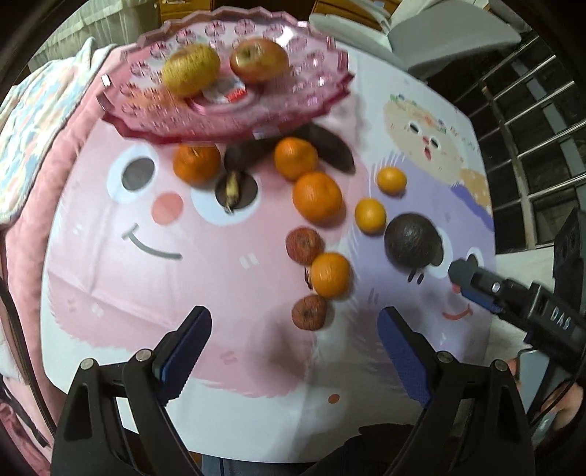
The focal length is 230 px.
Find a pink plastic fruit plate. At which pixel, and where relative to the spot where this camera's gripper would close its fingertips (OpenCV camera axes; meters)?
(304,99), offset (0.013, -0.190, 0.067)

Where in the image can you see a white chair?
(440, 37)

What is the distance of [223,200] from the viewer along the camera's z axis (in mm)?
203

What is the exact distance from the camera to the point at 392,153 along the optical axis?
0.258 meters

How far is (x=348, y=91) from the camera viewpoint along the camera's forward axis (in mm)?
171

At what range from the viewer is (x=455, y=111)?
337 mm

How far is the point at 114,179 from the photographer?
180mm

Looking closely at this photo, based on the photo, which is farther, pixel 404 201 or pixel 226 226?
pixel 404 201

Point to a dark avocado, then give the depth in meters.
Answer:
(413, 240), 0.186 meters

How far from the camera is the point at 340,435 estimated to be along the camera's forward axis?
190 mm

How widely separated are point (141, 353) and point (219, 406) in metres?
0.155

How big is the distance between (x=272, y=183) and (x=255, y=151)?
1.45 inches

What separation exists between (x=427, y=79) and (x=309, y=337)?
2.332ft

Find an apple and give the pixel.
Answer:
[258, 60]

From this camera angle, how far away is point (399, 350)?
0.273 feet

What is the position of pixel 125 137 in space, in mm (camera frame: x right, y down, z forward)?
(-128, -86, 123)

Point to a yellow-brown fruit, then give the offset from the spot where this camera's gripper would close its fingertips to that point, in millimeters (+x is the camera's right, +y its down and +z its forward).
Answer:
[190, 71], offset (-106, -220, 34)

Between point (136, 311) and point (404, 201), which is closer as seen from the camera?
point (136, 311)

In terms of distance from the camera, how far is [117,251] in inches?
6.80

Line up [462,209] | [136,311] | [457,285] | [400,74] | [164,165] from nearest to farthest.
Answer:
[457,285]
[136,311]
[164,165]
[462,209]
[400,74]

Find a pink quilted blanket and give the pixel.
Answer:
(29, 253)

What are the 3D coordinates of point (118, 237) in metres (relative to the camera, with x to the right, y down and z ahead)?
(-0.172, -0.012, 0.175)

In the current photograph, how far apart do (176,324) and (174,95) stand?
25.8cm
